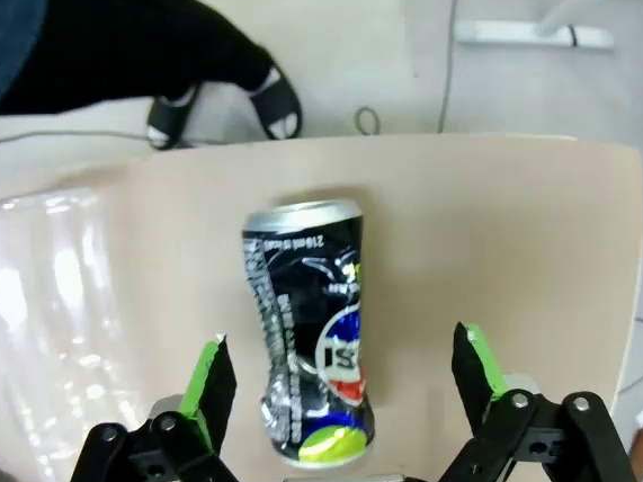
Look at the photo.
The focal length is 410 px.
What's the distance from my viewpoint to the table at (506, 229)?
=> 17.2 centimeters.
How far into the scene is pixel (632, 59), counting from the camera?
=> 77.3 centimeters.
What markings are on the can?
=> It has a round red, white and blue logo and white printed text on black.
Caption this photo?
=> Robot gripper over a crumpled soda can
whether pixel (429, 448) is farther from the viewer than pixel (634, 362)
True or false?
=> False.
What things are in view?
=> Dented can, table, gripper fingers, clear plastic, person's legs and sandals, cables
